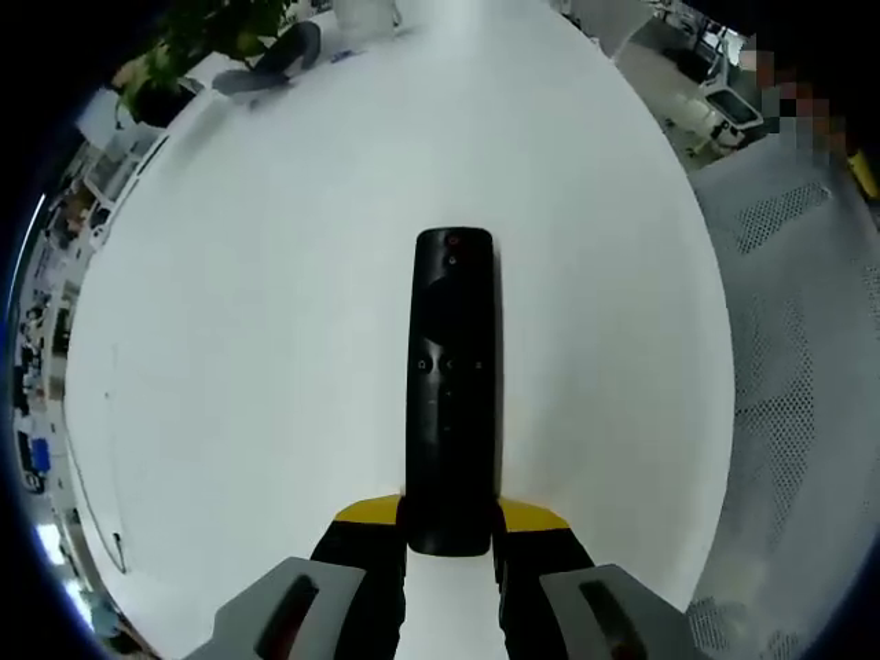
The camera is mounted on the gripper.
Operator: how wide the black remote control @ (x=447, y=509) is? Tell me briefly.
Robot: Something like 33 millimeters.
